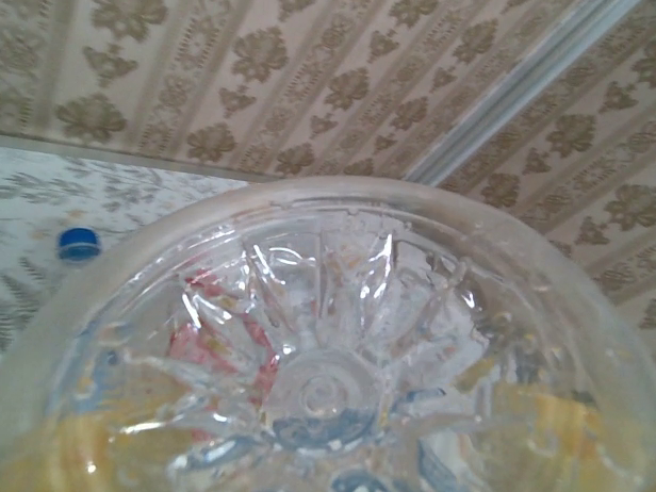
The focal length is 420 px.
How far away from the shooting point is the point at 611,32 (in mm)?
594

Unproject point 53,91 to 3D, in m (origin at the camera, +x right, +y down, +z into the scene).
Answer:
(-0.270, -0.152, 0.405)

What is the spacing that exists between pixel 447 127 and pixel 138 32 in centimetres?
51.6

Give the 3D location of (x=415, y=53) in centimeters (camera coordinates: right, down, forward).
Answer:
(11.7, -25.6, 55.2)

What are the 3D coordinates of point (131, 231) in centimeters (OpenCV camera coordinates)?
(-20.0, -1.4, 42.0)

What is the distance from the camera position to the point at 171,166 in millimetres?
515

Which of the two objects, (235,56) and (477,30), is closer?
(235,56)

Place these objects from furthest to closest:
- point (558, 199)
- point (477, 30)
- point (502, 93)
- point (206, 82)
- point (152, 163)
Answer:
1. point (502, 93)
2. point (558, 199)
3. point (477, 30)
4. point (152, 163)
5. point (206, 82)

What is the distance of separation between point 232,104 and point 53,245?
0.255 m

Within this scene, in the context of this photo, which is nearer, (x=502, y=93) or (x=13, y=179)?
(x=13, y=179)

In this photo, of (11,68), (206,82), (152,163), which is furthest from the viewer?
(152,163)

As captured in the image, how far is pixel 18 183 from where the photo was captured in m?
0.378

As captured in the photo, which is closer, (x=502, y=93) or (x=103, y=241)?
(x=103, y=241)

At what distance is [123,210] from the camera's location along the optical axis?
0.428 meters

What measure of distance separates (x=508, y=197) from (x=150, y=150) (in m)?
0.558

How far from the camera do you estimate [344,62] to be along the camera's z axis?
518 millimetres

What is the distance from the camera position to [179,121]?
495mm

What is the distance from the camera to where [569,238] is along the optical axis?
0.627 metres

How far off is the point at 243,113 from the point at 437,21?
0.269 meters

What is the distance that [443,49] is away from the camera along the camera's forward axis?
0.565 metres

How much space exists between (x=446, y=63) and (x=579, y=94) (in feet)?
0.709

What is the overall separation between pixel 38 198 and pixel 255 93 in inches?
10.21

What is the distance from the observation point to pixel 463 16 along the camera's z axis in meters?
0.529
